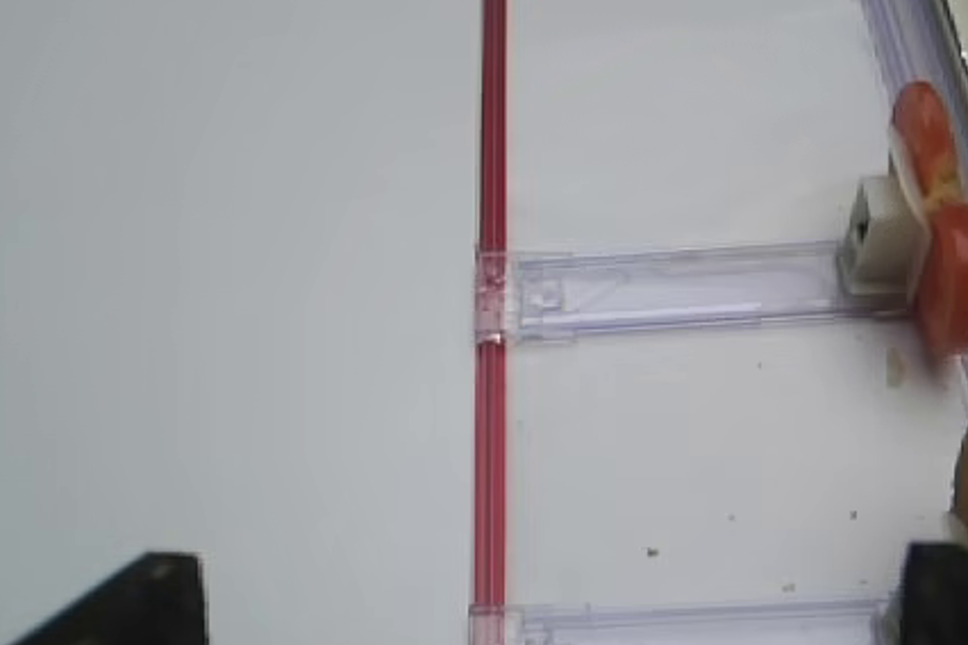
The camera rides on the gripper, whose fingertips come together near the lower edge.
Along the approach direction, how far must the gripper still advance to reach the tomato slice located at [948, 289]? Estimated 0.219 metres.
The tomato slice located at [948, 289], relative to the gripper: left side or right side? right
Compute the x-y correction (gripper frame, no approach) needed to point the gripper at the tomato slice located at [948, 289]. It's 0.123 metres right and 0.031 metres down.
